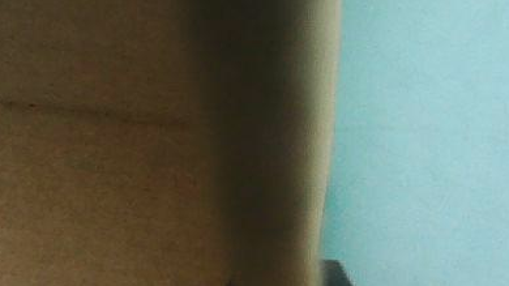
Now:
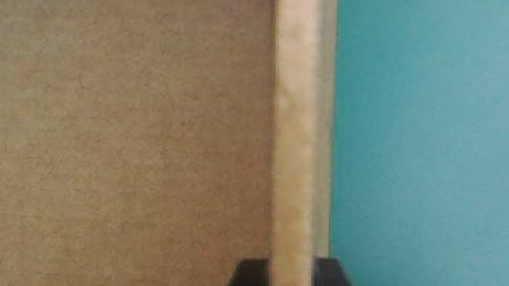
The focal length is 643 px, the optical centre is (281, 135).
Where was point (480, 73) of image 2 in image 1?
out of view
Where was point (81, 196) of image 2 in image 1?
out of view
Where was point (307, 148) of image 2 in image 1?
moved
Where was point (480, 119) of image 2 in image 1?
out of view
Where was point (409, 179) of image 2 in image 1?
out of view
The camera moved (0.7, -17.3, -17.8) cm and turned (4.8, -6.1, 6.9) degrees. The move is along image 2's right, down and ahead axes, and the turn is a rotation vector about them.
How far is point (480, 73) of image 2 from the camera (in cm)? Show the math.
Match in image 1: out of view, so can't triangulate
Depth by eye ≈ 45.3 cm
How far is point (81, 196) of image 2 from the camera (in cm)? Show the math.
Match in image 1: out of view, so can't triangulate
Depth by eye ≈ 18.1 cm
